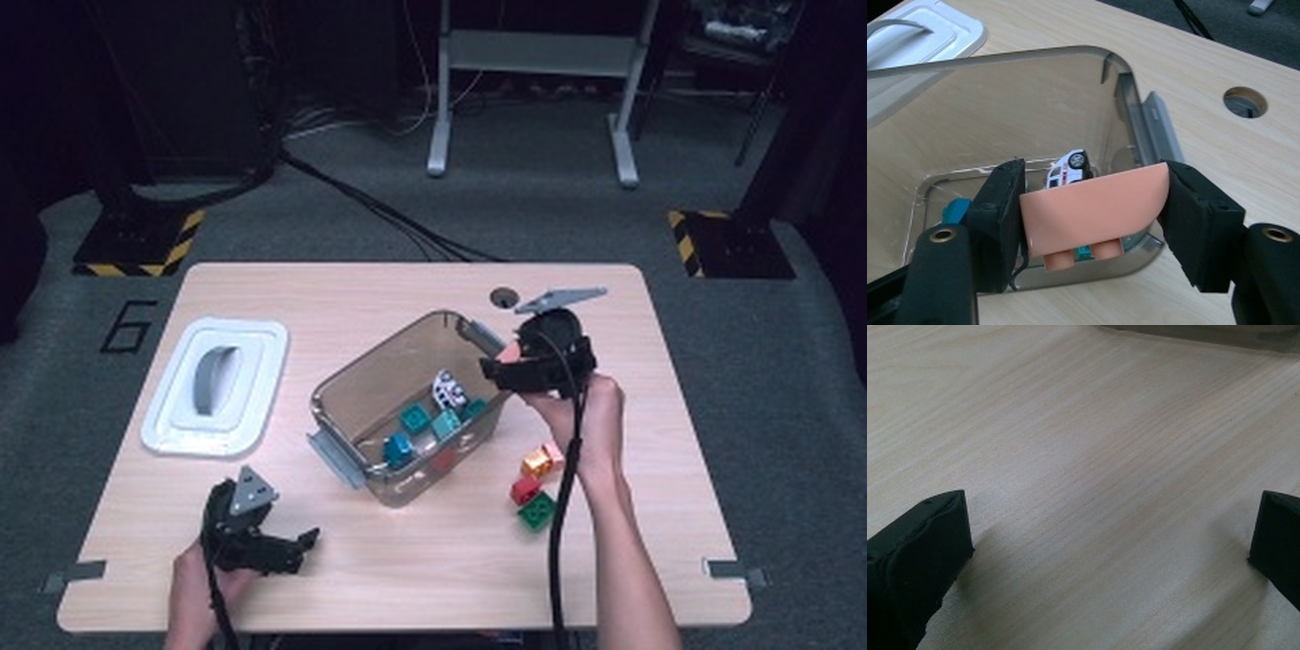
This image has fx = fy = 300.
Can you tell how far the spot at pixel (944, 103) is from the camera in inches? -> ~9.7 in
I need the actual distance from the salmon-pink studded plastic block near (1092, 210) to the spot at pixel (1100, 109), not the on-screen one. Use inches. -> ~6.8 in
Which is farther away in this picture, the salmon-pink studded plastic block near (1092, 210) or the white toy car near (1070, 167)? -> the white toy car
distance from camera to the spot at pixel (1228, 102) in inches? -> ~14.5 in
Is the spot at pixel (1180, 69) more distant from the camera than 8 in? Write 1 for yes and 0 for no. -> 1
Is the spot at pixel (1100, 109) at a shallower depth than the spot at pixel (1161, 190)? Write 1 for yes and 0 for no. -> 0
